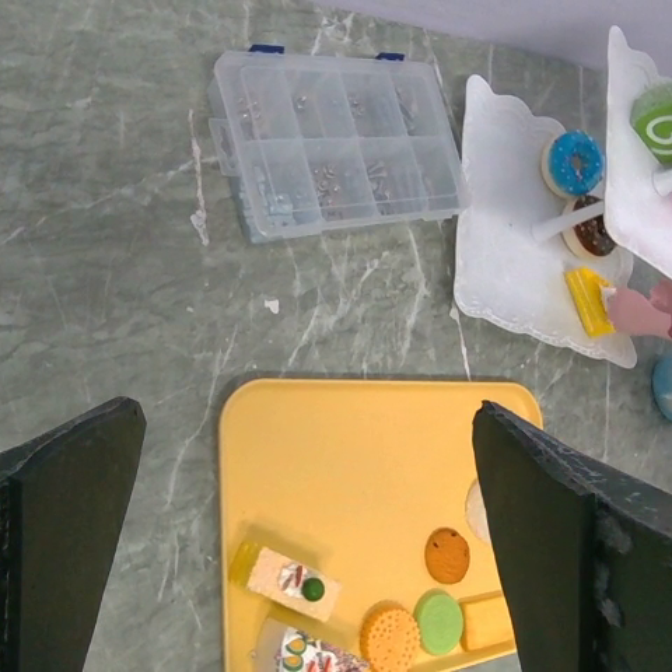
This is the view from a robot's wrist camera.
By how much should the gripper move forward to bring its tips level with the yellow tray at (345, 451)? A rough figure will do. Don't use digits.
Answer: six inches
